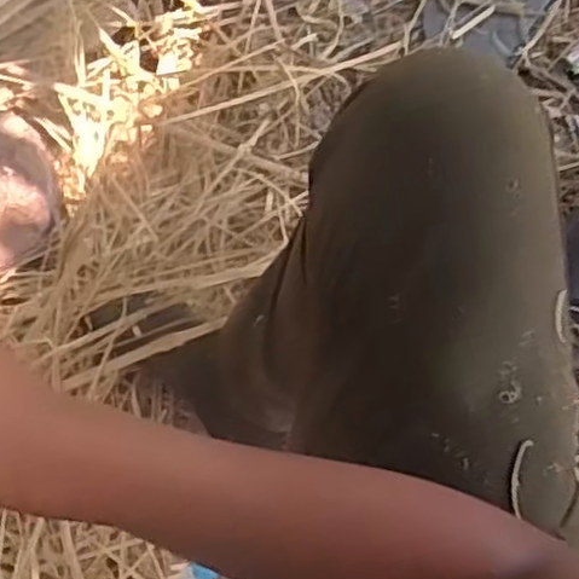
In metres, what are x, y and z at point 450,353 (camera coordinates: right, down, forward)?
(0.082, 0.033, 0.430)

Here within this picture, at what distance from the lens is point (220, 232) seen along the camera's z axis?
0.925m

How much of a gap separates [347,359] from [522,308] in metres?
0.095

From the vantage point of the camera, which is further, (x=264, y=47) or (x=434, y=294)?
(x=264, y=47)

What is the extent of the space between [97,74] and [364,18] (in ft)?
1.097

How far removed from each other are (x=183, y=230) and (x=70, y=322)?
17.6 centimetres

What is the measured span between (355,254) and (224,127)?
538 millimetres

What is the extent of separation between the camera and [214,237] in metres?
0.925

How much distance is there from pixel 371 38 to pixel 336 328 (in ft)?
2.114

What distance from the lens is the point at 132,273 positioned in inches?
34.95

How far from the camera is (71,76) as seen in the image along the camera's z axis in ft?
3.201

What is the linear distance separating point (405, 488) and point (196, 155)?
2.176 feet

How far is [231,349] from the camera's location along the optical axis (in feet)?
2.407

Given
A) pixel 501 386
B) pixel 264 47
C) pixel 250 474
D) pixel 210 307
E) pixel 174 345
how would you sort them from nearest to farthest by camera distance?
pixel 250 474, pixel 501 386, pixel 174 345, pixel 210 307, pixel 264 47

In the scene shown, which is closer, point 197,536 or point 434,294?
point 197,536

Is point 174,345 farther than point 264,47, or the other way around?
point 264,47

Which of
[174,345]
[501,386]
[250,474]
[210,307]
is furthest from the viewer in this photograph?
[210,307]

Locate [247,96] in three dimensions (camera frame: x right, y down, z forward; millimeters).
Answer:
(-50, -226, 978)

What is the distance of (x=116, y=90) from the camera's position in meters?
0.980

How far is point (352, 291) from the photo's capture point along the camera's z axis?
0.461 m

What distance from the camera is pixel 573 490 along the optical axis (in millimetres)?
447

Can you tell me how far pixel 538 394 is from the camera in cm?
43.3

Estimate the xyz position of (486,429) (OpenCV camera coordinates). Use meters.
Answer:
(0.099, 0.071, 0.424)
